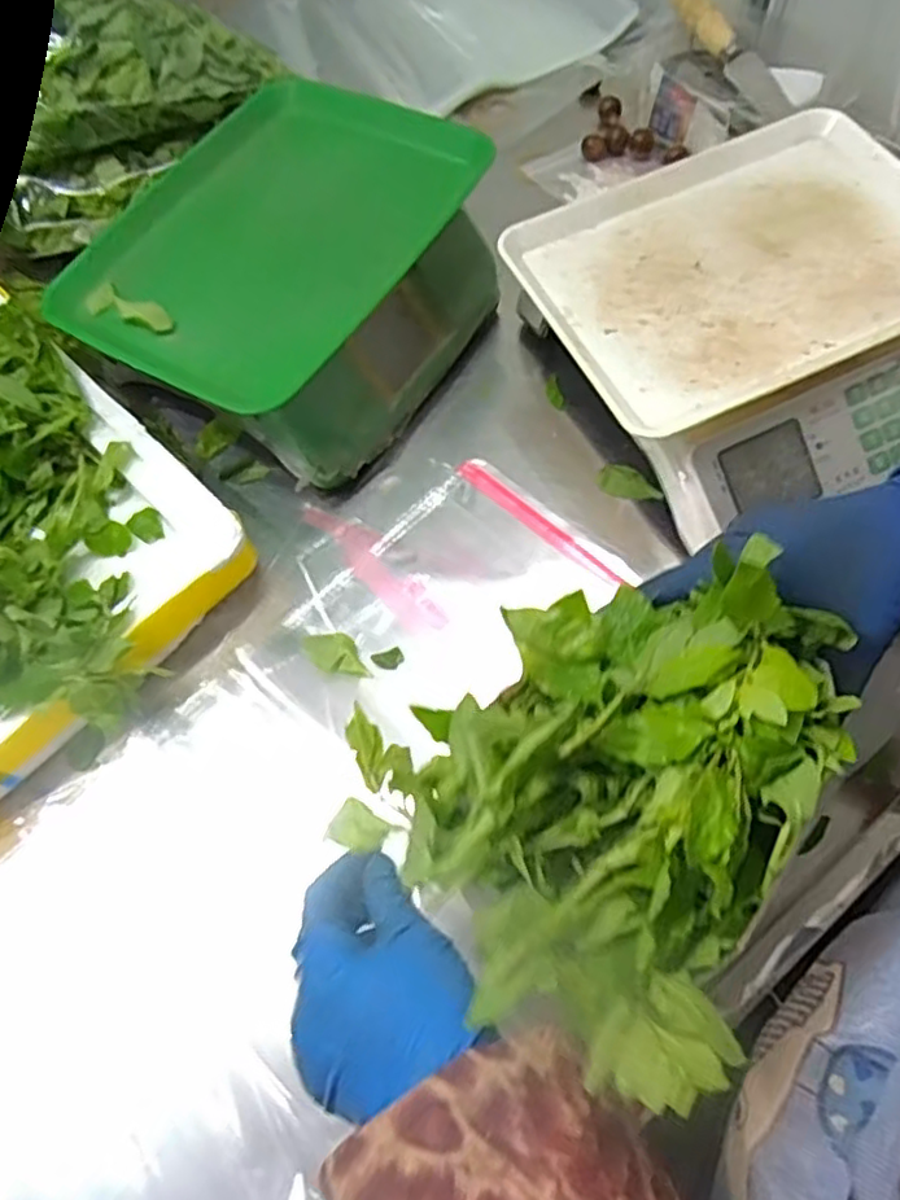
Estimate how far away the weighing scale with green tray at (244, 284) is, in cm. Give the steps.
Endpoints: (471, 126), (240, 428)
Physical size: about 29.0 cm
Size in pixels = sqrt((471 - 240)^2 + (428 - 126)^2) = 380 px
Focal length: about 790 px
Depth = focal length * physical size / size in pixels = 790 * 29.0 / 380 = 60.3 cm
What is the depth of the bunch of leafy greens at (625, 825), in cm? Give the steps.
Endpoints: (719, 550), (719, 1093)
Physical size: about 21.6 cm
Size in pixels = 1093 - 550 = 543 px
Depth = focal length * physical size / size in pixels = 790 * 21.6 / 543 = 31.4 cm
